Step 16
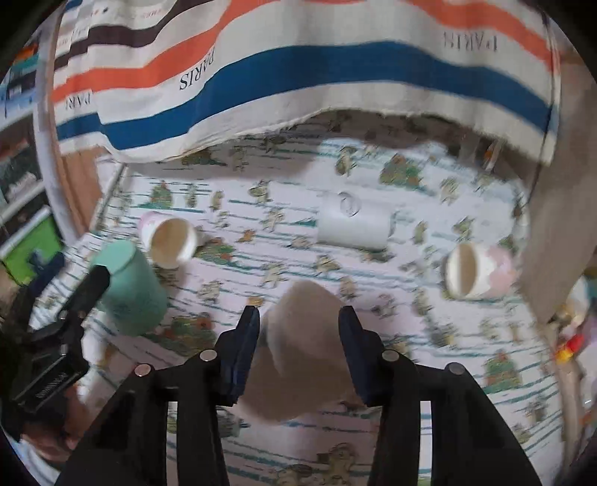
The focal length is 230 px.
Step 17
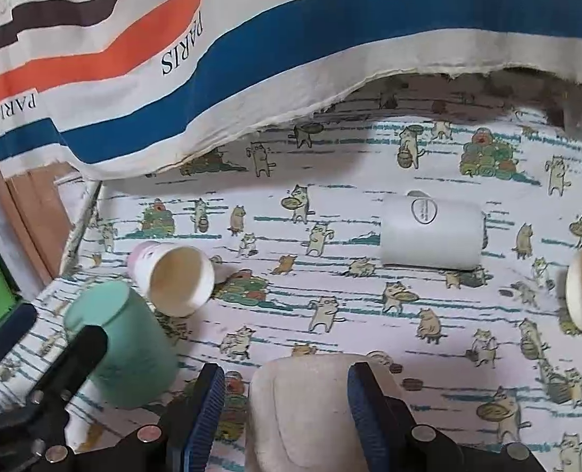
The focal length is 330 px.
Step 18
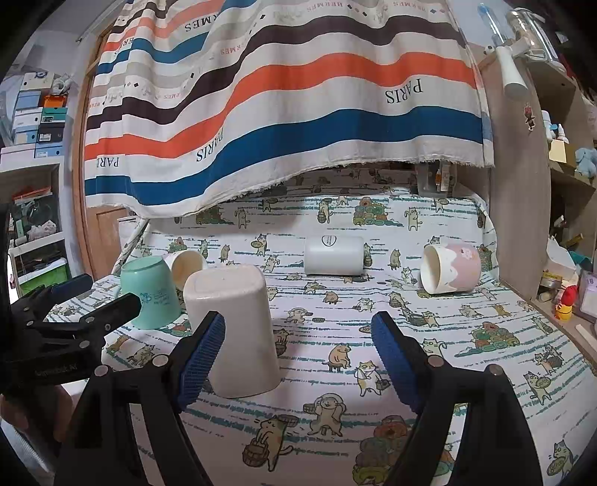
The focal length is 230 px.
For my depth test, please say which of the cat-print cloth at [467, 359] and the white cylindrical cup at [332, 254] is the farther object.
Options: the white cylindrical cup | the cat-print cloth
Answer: the white cylindrical cup
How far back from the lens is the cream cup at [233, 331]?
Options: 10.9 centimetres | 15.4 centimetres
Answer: 15.4 centimetres
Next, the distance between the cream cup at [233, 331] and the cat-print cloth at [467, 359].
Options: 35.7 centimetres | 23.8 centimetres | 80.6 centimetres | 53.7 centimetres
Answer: 23.8 centimetres
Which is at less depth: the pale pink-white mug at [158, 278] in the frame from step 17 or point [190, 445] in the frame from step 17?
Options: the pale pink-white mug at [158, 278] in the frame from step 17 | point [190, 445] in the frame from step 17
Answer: point [190, 445] in the frame from step 17
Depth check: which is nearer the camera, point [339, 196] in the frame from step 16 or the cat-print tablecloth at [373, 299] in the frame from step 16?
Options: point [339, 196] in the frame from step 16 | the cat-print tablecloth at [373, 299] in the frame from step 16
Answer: the cat-print tablecloth at [373, 299] in the frame from step 16
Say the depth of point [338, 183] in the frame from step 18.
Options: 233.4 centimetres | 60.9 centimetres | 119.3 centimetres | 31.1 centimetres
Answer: 60.9 centimetres
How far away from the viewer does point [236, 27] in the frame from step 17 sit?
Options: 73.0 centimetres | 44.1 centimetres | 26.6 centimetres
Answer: 26.6 centimetres
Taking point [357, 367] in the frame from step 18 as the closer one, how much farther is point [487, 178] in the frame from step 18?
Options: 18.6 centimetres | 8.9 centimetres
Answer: 18.6 centimetres
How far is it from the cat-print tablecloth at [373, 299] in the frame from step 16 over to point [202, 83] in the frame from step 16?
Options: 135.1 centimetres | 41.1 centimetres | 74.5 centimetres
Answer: 41.1 centimetres
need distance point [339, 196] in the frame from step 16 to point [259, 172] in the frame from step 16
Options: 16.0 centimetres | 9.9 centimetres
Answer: 16.0 centimetres
